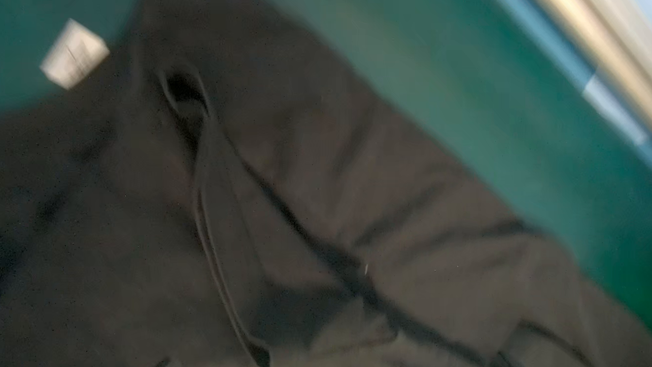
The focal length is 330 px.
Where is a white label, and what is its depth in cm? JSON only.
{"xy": [78, 52], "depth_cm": 18.2}
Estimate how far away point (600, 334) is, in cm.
35.5
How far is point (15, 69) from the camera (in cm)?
17.0
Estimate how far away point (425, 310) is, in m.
0.268
